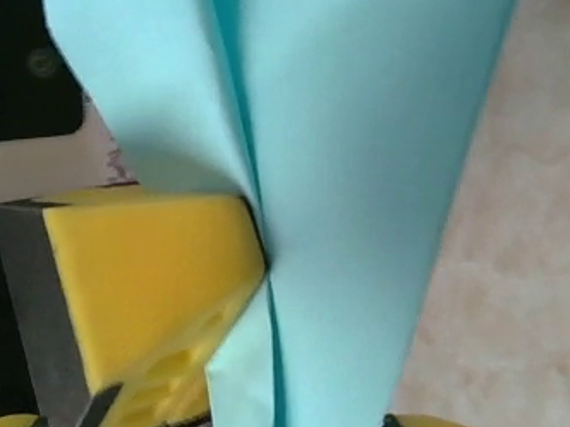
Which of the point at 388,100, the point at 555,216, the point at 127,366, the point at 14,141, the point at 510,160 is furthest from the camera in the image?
the point at 510,160

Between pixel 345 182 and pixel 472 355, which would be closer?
pixel 345 182

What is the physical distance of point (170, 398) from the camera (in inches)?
5.29

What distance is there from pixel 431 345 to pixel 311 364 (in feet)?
1.40

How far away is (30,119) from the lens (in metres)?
0.18

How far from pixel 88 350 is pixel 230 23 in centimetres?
5.9

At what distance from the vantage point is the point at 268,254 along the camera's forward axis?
0.11 meters

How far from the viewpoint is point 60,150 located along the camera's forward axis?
186mm

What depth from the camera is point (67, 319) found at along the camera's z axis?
0.12 metres

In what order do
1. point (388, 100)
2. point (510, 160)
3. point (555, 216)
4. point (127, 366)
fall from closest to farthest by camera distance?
point (388, 100), point (127, 366), point (555, 216), point (510, 160)

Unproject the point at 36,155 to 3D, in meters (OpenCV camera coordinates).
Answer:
(-0.069, -0.016, 0.182)

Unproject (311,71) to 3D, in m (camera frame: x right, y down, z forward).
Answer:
(0.004, -0.021, 0.098)

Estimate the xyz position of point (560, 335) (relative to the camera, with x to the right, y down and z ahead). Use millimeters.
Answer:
(147, 65, 381)

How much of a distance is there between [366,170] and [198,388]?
2.56 inches

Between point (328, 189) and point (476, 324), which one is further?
point (476, 324)

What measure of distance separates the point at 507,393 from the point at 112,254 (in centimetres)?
36.5

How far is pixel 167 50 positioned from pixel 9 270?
0.06 m

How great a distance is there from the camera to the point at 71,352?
0.12 meters

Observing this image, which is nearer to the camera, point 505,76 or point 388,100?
point 388,100

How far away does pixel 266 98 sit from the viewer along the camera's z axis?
10.5 centimetres

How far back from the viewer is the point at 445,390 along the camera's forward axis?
0.49m

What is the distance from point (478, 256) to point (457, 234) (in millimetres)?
29

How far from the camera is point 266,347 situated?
11.5 cm
